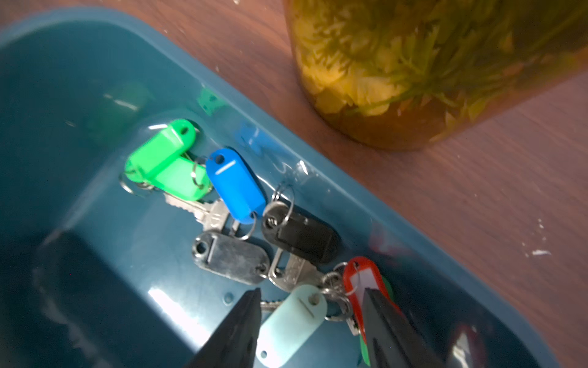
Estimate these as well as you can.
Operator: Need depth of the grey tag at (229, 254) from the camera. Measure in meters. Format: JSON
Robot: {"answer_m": 0.123}
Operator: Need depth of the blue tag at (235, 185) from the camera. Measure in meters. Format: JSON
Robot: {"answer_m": 0.124}
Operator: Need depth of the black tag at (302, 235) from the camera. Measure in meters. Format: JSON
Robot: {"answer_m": 0.124}
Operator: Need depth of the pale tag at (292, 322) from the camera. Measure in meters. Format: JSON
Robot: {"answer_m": 0.116}
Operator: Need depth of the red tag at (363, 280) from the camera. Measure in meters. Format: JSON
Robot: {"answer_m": 0.113}
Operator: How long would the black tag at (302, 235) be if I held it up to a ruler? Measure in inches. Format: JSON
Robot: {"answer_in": 2.0}
